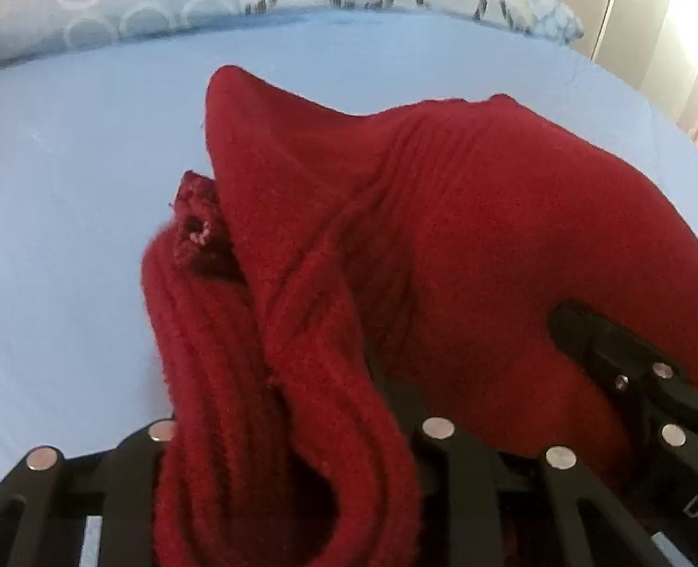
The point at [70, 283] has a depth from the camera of 24 centimeters.
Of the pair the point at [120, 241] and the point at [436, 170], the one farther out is the point at [120, 241].
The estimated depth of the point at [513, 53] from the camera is 64 centimeters.
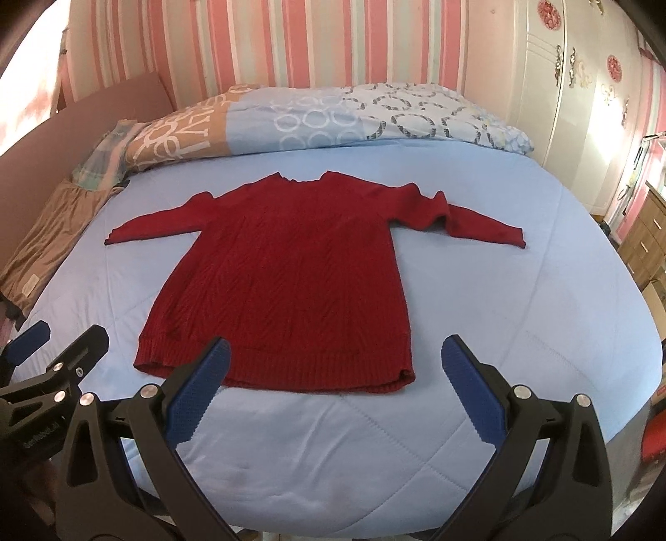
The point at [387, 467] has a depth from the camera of 22 centimeters.
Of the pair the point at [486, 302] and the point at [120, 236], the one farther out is the point at [120, 236].
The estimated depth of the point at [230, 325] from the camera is 35 centimeters.
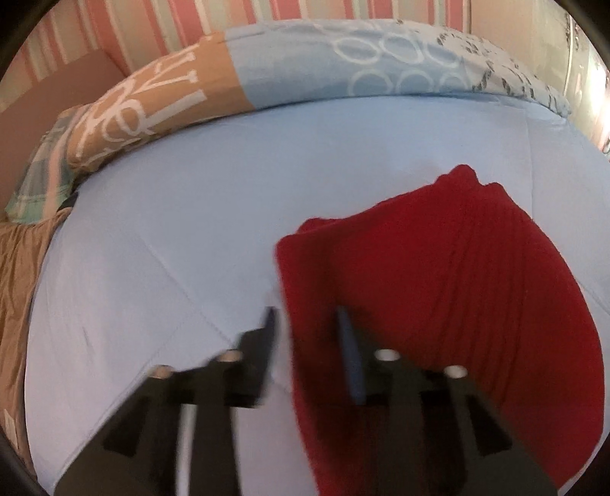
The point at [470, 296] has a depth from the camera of 12 centimeters.
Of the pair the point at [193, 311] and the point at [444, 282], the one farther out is the point at [193, 311].
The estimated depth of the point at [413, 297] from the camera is 13 centimeters.
